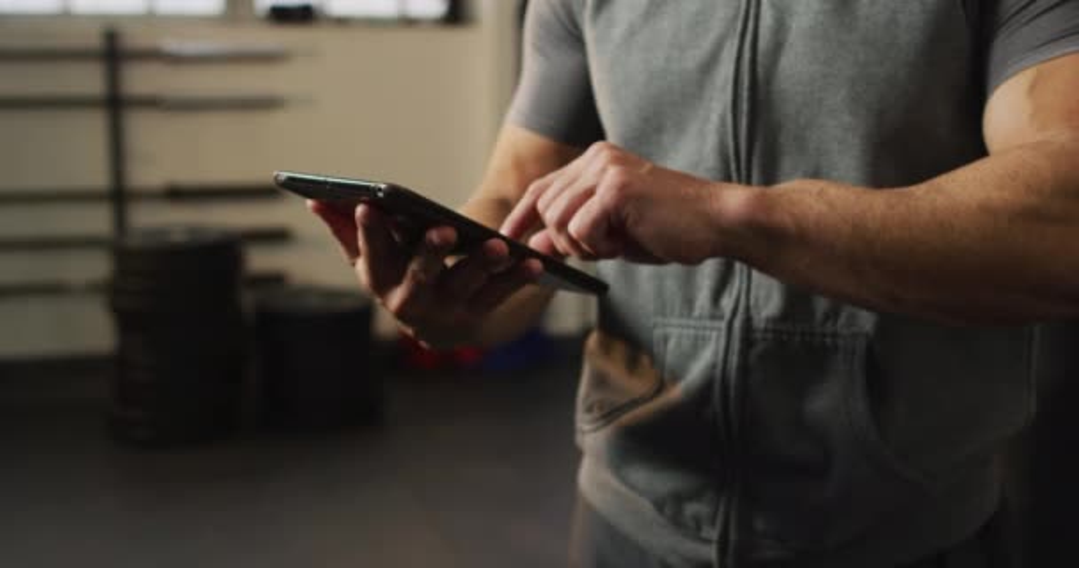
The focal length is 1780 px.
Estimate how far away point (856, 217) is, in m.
1.212
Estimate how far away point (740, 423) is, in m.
1.392
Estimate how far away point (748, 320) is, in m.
1.383
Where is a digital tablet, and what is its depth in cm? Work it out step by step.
Location: (426, 219)
Edge pixels: (277, 173), (604, 286)
Size in the image = √((604 - 277)² + (286 - 173)²) = 346 px
Actual size ≈ 24.8 cm
Distance = focal length × actual size / size in the image = 1780 × 24.8 / 346 = 127.6 cm
